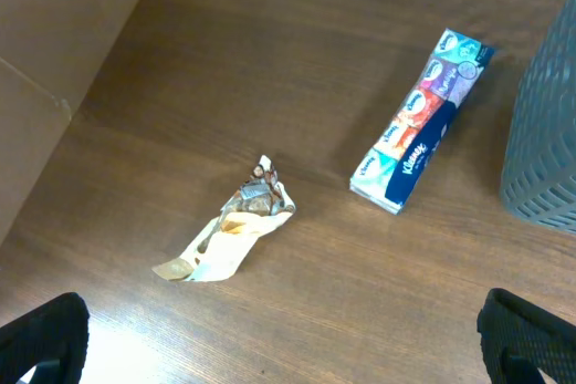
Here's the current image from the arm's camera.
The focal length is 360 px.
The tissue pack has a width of 0.064 m.
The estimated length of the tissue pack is 0.270 m.
